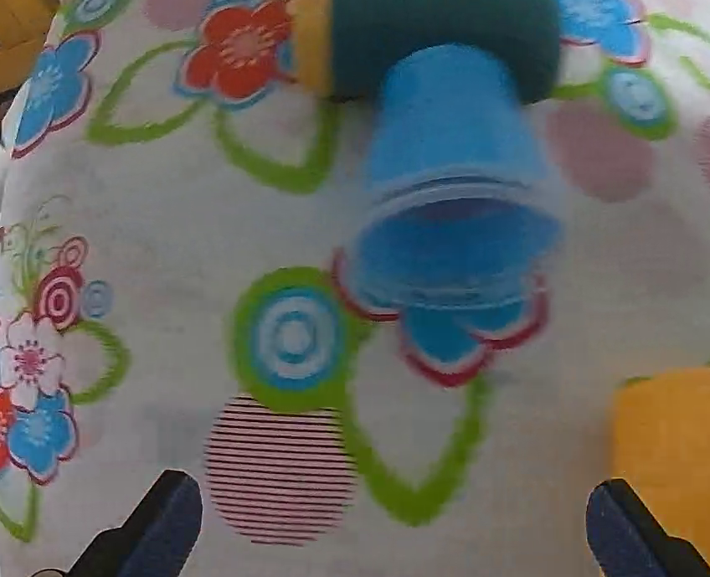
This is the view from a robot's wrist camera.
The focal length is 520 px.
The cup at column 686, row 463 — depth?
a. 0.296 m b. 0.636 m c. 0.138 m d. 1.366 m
c
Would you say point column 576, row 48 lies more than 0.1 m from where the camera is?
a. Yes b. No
a
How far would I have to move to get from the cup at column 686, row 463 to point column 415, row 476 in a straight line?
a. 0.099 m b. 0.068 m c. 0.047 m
a
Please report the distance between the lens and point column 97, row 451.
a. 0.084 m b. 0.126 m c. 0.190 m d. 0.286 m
c
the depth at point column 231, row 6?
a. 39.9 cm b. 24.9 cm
b
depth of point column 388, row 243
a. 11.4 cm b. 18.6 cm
b
